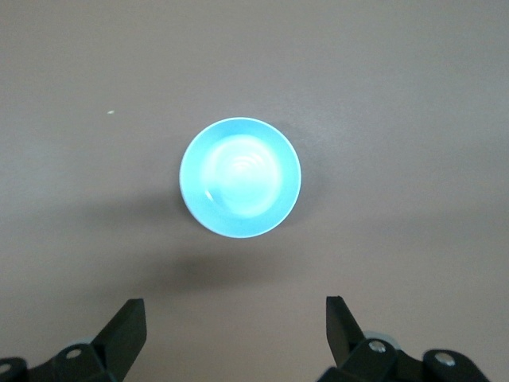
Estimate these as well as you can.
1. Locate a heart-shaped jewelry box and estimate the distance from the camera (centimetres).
This photo doesn't show any heart-shaped jewelry box.
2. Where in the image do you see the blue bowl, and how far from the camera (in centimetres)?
<240, 177>, 34.7 cm
